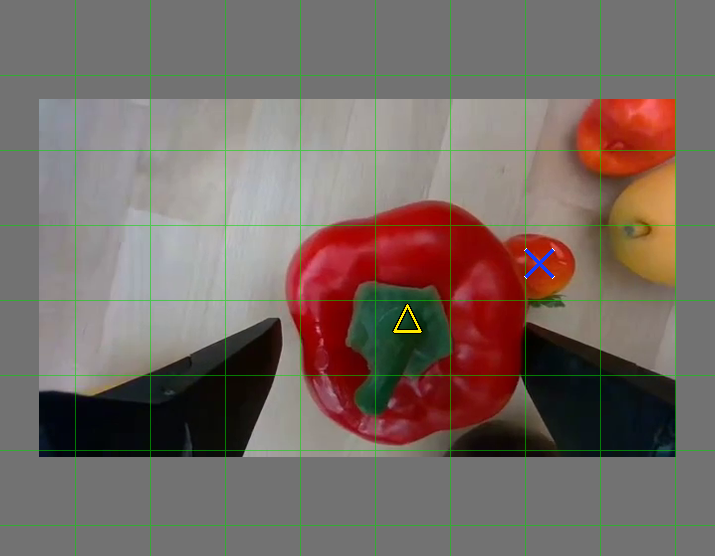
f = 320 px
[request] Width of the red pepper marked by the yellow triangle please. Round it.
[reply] 7 cm
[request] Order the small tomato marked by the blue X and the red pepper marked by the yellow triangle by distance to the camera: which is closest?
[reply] The red pepper
